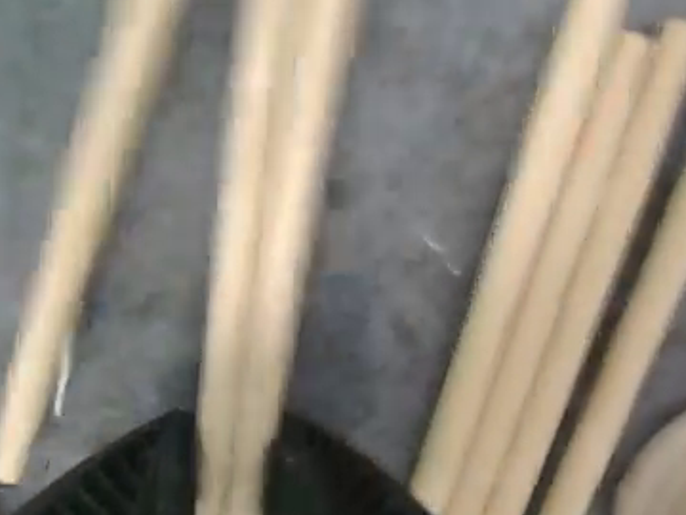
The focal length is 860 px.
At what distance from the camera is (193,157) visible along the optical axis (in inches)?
4.25

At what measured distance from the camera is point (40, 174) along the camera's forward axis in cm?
10.6

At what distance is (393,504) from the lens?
0.100 metres

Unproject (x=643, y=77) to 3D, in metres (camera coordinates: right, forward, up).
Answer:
(0.036, 0.108, 0.022)

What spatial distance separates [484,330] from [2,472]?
0.067 meters

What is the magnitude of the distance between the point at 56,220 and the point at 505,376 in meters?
0.062

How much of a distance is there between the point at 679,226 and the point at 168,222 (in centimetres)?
6.6

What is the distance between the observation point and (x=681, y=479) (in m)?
0.121

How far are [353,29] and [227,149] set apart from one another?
2.1cm

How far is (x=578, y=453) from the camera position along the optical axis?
122mm

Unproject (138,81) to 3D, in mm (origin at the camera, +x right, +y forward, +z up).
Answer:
(-25, 104, 21)

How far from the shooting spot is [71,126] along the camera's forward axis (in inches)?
4.15

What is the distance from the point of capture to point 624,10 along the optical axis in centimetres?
10.8

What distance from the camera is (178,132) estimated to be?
0.351ft

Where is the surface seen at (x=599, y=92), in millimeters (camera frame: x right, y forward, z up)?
(31, 109, 20)

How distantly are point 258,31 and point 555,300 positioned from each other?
0.167 ft

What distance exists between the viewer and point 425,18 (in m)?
0.107
